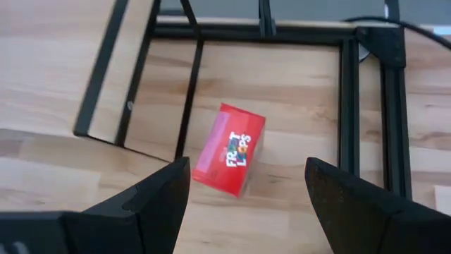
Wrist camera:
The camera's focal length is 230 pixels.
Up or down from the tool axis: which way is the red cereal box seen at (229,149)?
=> Down.
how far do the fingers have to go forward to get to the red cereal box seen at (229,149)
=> 2.8 inches.
